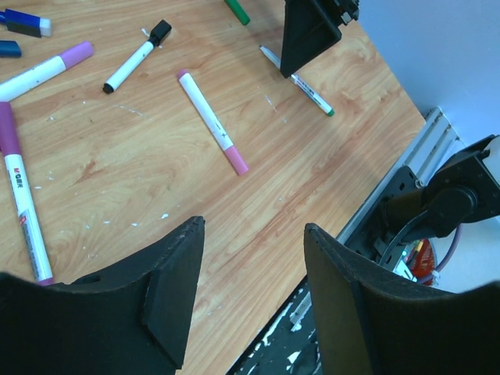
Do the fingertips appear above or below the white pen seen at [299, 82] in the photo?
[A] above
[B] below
B
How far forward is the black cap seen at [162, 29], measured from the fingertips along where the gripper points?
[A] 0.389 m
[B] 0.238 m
B
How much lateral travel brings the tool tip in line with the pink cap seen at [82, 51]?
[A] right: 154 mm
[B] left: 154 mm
B
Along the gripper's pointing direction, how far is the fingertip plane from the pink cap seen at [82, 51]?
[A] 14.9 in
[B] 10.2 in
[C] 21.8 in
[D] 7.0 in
D
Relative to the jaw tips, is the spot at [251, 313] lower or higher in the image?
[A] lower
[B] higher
A
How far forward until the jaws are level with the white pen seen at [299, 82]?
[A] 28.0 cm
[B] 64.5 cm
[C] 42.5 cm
A
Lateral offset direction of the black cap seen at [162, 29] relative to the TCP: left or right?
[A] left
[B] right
A
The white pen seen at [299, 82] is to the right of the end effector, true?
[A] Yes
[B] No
A
